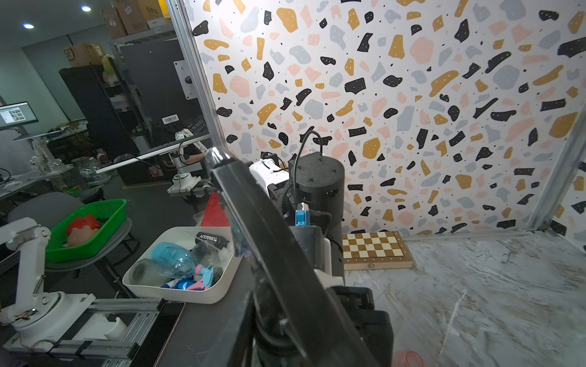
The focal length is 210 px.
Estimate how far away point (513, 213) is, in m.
0.697
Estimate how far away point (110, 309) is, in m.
0.658
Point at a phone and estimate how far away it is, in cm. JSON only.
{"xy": [149, 353], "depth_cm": 53.0}
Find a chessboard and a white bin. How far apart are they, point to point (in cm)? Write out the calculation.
Chessboard: pixel (377, 250), depth ≈ 65.6 cm
White bin: pixel (178, 235), depth ≈ 83.0 cm
Difference across the image ≈ 73.1 cm
Depth difference = 83.0 - 65.6 = 17.4 cm
Distance = sqrt(difference across the image^2 + depth difference^2) = sqrt(73.1^2 + 17.4^2) = 75.1 cm
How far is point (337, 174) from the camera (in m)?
0.216
